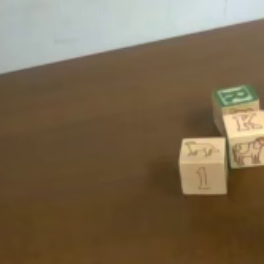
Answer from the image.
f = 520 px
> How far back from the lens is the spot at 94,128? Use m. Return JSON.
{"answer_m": 0.478}
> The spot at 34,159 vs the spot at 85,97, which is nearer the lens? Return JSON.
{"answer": "spot at 34,159"}
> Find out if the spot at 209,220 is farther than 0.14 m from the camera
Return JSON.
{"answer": true}
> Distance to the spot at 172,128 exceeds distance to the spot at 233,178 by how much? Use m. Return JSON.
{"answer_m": 0.071}
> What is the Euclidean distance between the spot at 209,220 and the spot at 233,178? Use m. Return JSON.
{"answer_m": 0.047}
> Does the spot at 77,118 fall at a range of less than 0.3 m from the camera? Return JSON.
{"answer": false}
